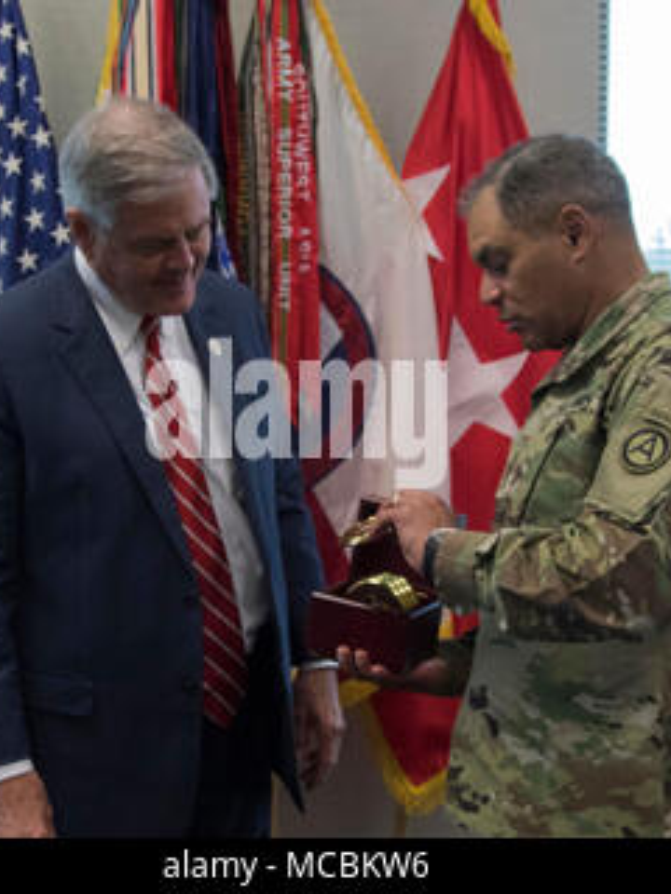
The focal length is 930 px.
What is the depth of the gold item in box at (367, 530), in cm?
131.4
